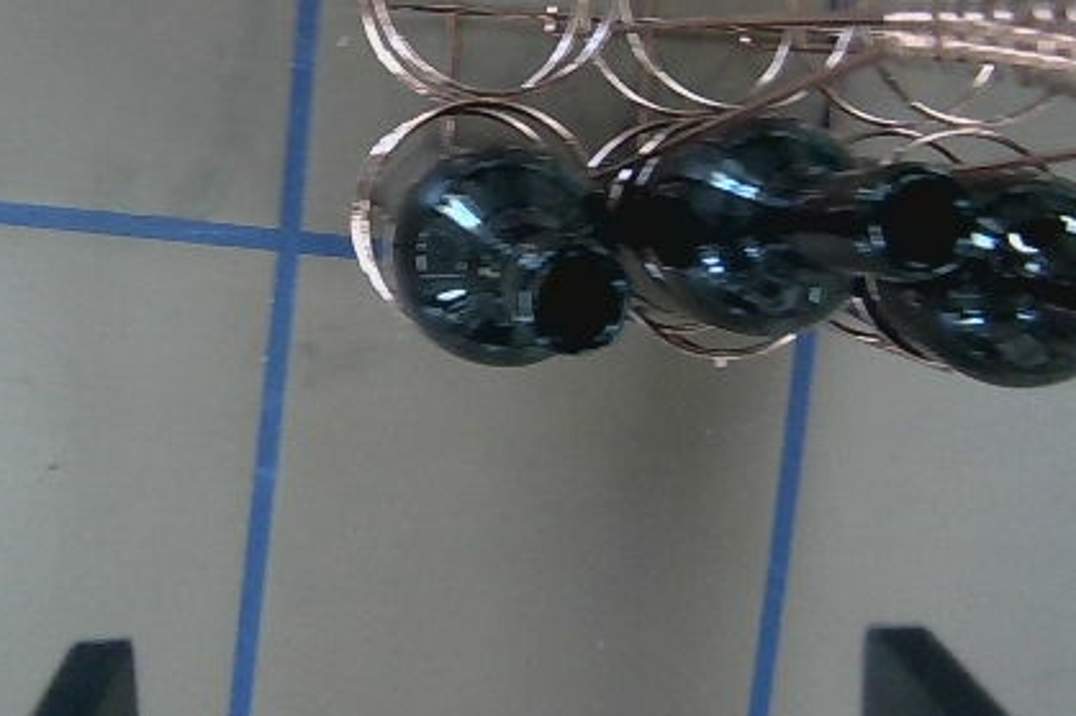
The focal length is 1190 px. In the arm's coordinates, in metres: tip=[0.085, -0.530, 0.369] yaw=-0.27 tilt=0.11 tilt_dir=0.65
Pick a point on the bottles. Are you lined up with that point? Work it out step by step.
Bottles: at (746, 234)
Where the gripper would land: (376, 351)
Offset right in the image: about 0.104 m
Offset up in the image: about 0.053 m
Image right, in the arm's axes = (cos(yaw), sin(yaw)) = (cos(-0.27), sin(-0.27)) = (0.964, -0.267)
Image up, in the arm's axes = (-sin(yaw), cos(yaw)) = (0.267, 0.964)
Move = offset right * image right + offset up * image up = 0.104 * (0.964, -0.267) + 0.053 * (0.267, 0.964) = (0.114, 0.023) m
Goal = tip + move = (0.085, -0.530) + (0.114, 0.023) = (0.199, -0.507) m
Distance to move = sqrt(0.114^2 + 0.023^2) = 0.116 m
Lined up (within 0.02 m)? 0.116 >= 0.02, so no
